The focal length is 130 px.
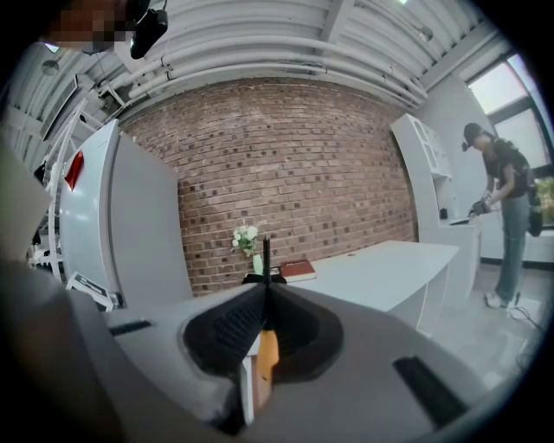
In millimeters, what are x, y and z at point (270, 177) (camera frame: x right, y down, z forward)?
(-12, -300, 874)

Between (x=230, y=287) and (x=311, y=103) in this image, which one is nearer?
(x=230, y=287)

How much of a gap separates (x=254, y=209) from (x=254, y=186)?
160 mm

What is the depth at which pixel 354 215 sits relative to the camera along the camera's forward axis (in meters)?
0.922

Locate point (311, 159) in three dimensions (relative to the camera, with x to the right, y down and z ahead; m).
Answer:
(0.292, -0.464, 0.906)

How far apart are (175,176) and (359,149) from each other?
1486mm

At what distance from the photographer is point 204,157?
0.837 m

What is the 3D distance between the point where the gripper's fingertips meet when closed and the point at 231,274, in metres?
0.826

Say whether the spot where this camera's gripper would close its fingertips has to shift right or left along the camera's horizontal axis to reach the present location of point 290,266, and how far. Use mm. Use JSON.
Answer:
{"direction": "right", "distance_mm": 115}

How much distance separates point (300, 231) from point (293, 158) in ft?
1.732

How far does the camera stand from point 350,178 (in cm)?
93.2

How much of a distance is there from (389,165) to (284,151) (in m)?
1.078

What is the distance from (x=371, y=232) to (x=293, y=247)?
69.0 cm

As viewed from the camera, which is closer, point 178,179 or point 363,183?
point 178,179

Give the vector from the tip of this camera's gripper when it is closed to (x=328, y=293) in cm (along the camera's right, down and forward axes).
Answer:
(22.6, 22.9, 34.2)

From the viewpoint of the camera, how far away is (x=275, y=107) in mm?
901

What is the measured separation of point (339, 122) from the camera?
95.3cm

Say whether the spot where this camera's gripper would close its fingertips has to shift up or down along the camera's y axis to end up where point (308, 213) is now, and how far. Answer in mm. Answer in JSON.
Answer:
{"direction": "up", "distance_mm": 109}

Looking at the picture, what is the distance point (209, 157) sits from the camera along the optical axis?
0.840 m

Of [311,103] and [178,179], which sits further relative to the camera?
[311,103]

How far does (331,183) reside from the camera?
2.998ft

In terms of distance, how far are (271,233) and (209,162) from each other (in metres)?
0.673

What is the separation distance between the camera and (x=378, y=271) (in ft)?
1.644

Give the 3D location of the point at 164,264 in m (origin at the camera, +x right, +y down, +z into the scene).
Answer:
(-0.544, 0.218, 0.537)

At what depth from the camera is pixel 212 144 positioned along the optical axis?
0.844 metres
